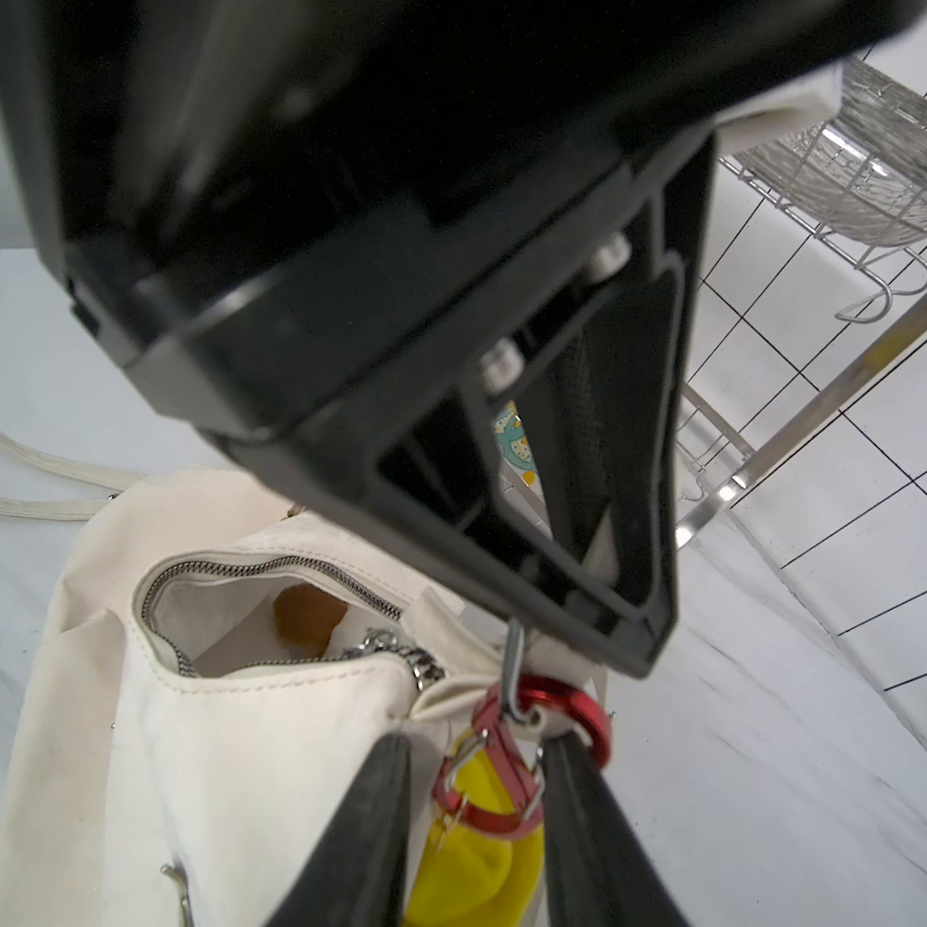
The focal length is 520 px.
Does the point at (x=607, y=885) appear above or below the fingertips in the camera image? Below.
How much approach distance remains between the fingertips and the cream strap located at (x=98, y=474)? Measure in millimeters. ~254 mm.
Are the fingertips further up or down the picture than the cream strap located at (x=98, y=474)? Down.
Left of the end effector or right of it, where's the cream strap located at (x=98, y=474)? Left.
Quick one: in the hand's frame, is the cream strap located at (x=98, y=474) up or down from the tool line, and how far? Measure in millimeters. Down 79 mm.
